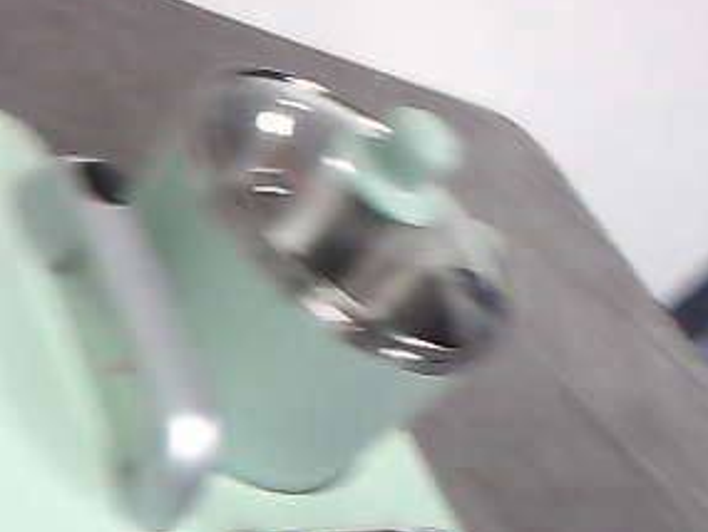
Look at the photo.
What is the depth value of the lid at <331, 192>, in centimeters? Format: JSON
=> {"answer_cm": 43.2}
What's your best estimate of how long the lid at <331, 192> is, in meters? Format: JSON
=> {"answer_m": 0.152}
